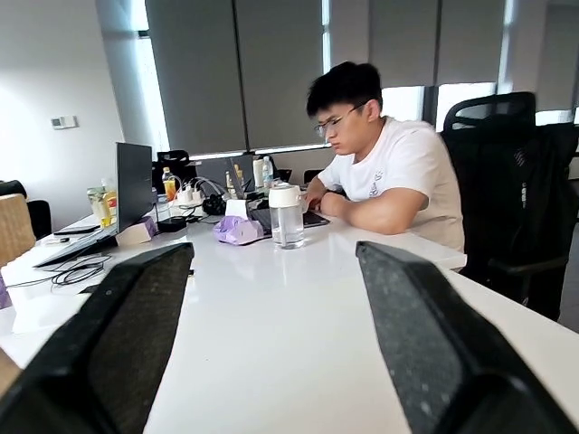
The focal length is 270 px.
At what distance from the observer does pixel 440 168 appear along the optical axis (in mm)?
754

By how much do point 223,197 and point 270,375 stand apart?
3.074ft

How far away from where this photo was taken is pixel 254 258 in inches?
25.23

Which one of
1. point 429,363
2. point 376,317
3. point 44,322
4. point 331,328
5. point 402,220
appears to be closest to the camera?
point 429,363

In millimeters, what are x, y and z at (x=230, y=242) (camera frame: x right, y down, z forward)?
(-141, 27, 732)

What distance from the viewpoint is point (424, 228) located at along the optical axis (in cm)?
78.0

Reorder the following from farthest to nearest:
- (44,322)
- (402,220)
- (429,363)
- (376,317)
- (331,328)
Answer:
(402,220) > (44,322) > (331,328) > (376,317) > (429,363)

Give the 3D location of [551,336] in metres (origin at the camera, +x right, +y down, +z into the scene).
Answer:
(0.307, 0.119, 0.311)

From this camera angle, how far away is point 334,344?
0.335 metres

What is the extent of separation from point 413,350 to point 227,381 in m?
0.283

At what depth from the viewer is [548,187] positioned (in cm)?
86.5

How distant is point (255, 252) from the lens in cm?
67.4

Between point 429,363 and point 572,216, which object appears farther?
point 572,216

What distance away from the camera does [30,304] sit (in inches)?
20.47

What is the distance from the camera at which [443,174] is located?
2.510ft

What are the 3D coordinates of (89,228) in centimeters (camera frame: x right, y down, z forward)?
(-74.9, -1.7, 106.5)

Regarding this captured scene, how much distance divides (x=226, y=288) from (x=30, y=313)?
349mm

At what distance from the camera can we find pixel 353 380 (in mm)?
282

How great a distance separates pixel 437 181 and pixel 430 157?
0.072 metres

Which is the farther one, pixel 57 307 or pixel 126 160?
pixel 126 160

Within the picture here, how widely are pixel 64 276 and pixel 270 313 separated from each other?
53.4 cm

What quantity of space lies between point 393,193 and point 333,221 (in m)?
0.232

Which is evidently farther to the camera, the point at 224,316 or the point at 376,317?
the point at 224,316
